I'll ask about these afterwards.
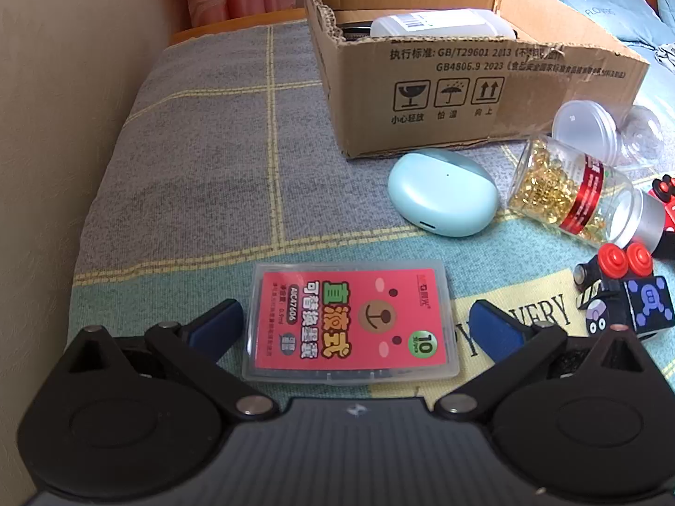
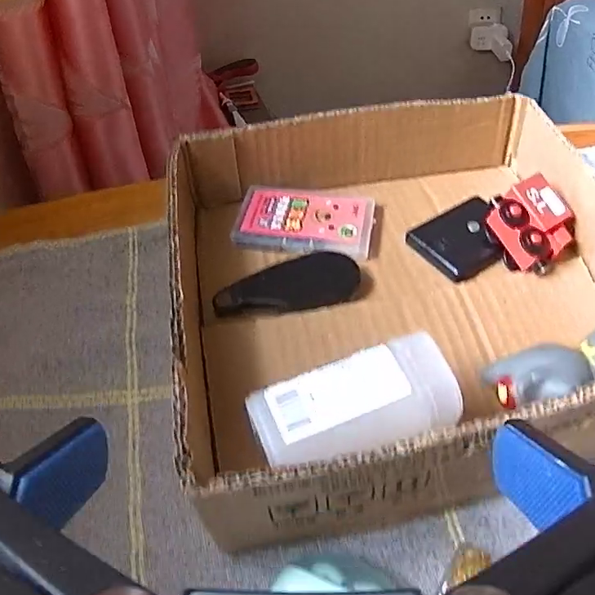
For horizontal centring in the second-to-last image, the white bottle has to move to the left.
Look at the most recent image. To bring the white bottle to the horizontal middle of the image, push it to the left.
